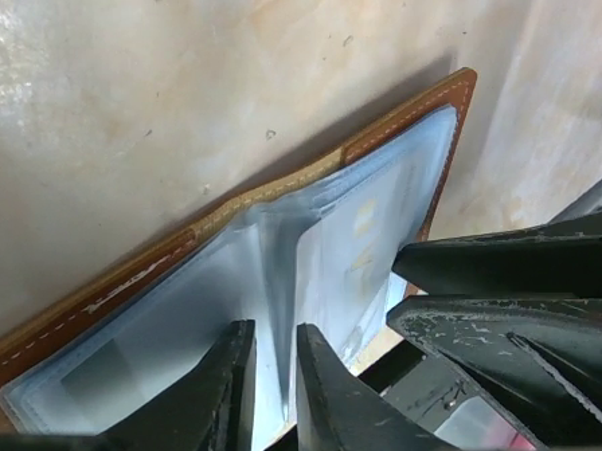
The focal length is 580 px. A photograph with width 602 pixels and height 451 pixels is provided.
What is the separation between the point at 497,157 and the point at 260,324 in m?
0.147

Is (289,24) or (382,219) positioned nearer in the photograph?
(289,24)

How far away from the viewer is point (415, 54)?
0.162 m

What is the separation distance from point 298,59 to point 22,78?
0.200 ft

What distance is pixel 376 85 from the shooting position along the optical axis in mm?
155

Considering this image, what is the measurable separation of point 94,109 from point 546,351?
5.79 inches

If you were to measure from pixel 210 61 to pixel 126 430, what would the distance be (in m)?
0.067

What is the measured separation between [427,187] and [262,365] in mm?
78

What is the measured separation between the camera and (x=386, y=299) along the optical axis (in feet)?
0.682

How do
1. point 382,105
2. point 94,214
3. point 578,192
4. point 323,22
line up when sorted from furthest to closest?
point 578,192 > point 382,105 > point 323,22 > point 94,214

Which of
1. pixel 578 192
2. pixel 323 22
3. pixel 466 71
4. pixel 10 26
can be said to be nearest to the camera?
pixel 10 26

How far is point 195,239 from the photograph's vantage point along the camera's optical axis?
12.5cm

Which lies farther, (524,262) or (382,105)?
(524,262)

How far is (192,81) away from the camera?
0.107m

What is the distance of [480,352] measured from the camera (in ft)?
0.599

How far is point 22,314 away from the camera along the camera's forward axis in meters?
0.101

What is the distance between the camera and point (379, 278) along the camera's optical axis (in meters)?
0.195

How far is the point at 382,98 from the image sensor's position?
0.160 m

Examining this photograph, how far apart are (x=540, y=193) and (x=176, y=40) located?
28.3cm

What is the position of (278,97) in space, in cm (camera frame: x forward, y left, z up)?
(12.8, 0.5, 2.8)

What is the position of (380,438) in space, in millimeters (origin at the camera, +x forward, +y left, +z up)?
(75, -10, -28)

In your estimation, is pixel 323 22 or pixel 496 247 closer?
pixel 323 22

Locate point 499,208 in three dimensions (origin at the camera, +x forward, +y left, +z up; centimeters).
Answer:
(28.7, -9.6, 0.8)
